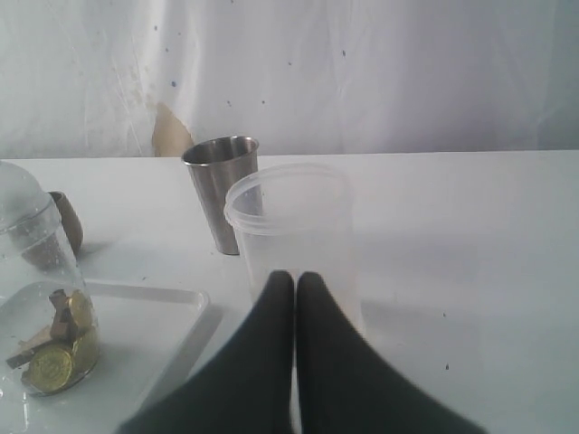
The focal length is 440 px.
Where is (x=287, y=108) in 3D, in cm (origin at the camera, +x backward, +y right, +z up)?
(-84.0, -0.2, 17.2)

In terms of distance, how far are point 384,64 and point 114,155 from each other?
0.64 metres

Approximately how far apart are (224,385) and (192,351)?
35.5 cm

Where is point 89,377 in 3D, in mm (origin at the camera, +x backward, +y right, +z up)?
(-386, -171, -153)

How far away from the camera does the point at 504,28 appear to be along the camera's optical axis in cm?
66.3

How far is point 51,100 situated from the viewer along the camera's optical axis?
1.01 metres

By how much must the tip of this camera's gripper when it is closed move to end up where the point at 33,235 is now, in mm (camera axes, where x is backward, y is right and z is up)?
(-192, -179, 8)

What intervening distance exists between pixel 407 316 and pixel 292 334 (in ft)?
1.07

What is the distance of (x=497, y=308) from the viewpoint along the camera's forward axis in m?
0.39

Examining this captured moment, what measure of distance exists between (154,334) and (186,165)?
178mm

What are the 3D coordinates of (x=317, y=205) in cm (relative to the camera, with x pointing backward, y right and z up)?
(-38.2, 2.5, -0.6)

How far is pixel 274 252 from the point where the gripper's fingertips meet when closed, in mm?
193

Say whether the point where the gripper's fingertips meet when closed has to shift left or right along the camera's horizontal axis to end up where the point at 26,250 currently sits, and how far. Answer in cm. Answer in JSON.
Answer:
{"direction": "left", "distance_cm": 18.3}

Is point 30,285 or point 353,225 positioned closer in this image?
point 30,285

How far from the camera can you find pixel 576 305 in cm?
37.9

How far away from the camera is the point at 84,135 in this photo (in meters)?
1.03

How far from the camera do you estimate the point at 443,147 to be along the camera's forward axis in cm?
77.8

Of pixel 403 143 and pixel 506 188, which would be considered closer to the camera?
pixel 506 188

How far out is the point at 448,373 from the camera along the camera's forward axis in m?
0.33

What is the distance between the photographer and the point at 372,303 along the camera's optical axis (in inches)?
16.54

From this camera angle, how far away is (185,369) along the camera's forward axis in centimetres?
37.8

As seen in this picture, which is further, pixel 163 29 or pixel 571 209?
pixel 163 29

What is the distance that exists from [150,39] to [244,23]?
0.20m

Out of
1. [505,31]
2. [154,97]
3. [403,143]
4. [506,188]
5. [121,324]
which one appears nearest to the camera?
[121,324]

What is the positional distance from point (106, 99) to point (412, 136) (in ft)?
2.12

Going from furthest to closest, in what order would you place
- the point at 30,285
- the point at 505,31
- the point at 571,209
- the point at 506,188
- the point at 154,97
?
1. the point at 154,97
2. the point at 505,31
3. the point at 506,188
4. the point at 571,209
5. the point at 30,285

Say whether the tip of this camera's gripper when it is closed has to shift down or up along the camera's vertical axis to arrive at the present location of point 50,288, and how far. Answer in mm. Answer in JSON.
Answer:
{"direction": "down", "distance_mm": 33}
